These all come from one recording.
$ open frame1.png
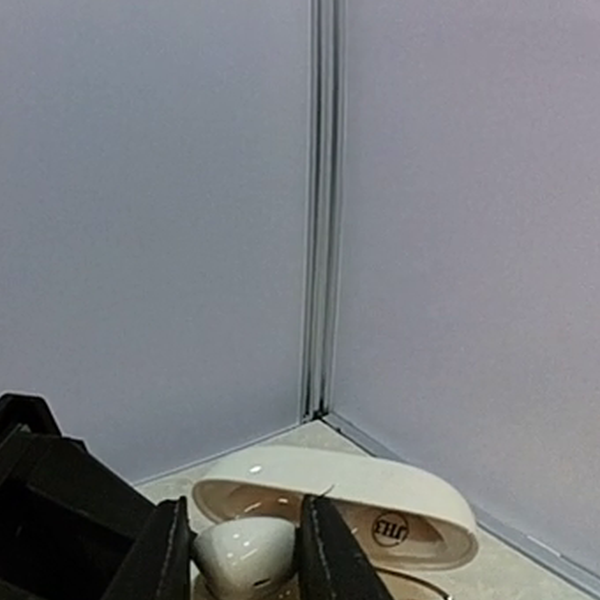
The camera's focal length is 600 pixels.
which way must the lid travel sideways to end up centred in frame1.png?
left
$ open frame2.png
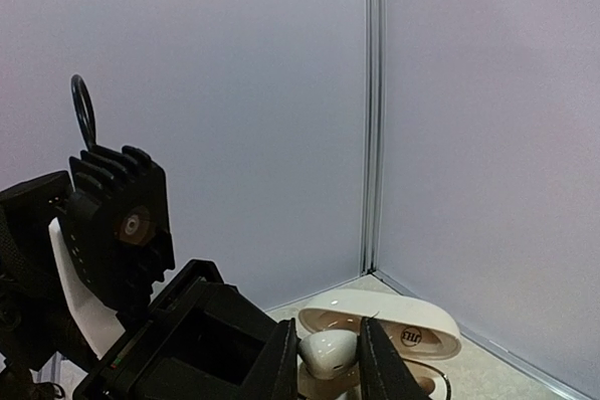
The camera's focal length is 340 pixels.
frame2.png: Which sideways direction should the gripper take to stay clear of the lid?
left
